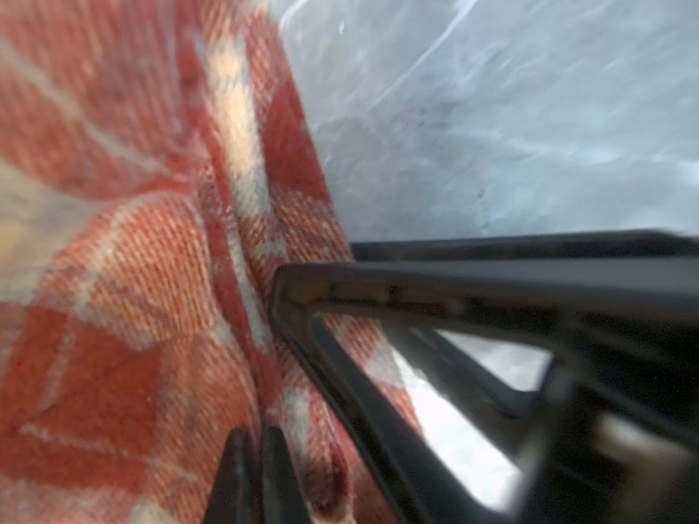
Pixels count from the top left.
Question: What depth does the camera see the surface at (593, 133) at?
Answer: 157mm.

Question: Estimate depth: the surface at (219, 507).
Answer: 69mm.

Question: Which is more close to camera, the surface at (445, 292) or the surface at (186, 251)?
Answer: The surface at (445, 292).

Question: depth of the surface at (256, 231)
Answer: 109mm.

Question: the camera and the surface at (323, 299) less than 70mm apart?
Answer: No.

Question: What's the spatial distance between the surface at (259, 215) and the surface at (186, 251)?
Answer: 23mm.

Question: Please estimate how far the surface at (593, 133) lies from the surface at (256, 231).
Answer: 125mm.

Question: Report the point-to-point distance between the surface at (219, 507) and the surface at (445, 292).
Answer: 53mm.

